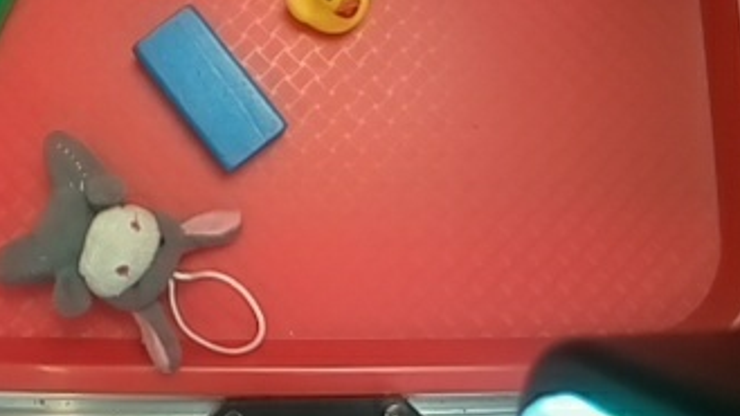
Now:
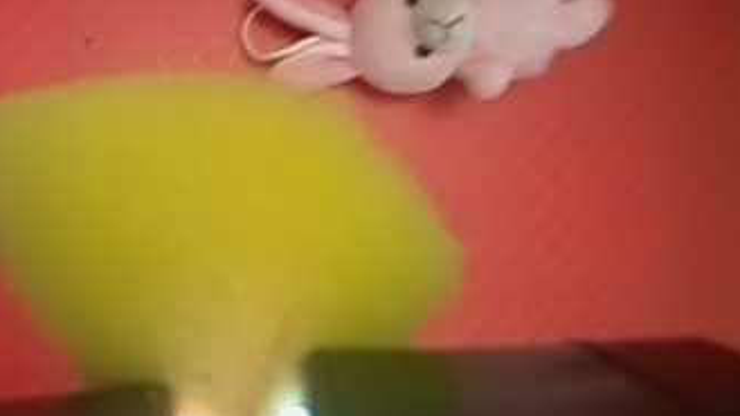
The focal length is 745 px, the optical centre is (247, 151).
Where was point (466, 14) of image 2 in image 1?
out of view
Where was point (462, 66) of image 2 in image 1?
out of view
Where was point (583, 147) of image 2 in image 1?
out of view
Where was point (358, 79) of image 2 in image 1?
out of view
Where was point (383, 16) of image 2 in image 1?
out of view
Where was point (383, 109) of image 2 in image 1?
out of view
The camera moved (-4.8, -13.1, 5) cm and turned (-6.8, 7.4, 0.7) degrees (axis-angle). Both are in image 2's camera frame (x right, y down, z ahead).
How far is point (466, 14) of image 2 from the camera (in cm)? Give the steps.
Match in image 1: out of view, so can't triangulate
Estimated depth: about 20.8 cm
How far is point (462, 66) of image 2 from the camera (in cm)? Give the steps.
Match in image 1: out of view, so can't triangulate
Estimated depth: about 21.8 cm
